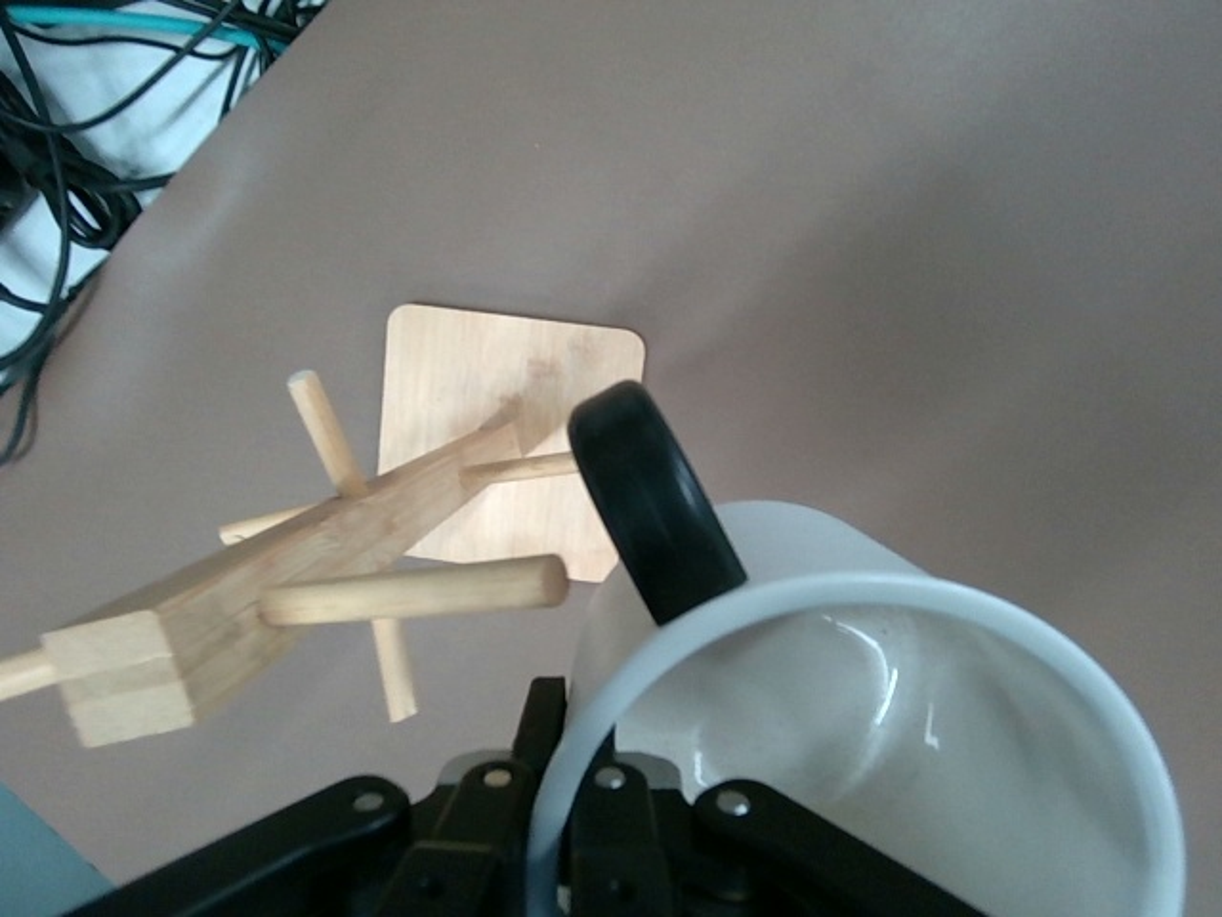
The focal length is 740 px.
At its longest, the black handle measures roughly 3 cm.
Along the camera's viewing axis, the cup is 19 cm out.
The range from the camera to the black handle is 11 cm.
